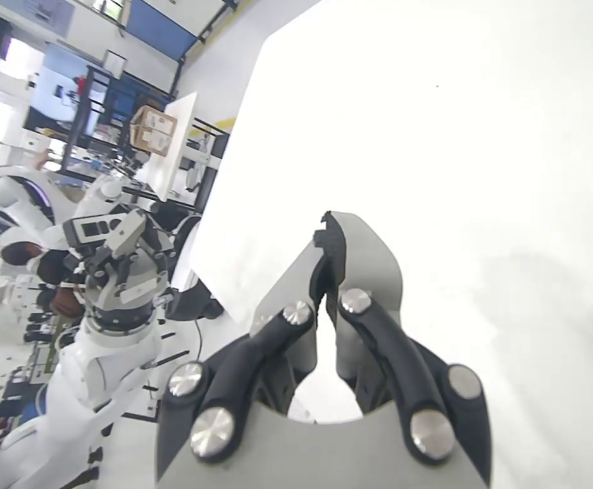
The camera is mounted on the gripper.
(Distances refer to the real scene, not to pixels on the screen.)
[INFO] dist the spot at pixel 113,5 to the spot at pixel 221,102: 2788 mm
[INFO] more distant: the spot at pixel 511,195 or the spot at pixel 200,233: the spot at pixel 200,233
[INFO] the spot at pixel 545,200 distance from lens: 173 mm
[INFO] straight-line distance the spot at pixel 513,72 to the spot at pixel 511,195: 105 mm
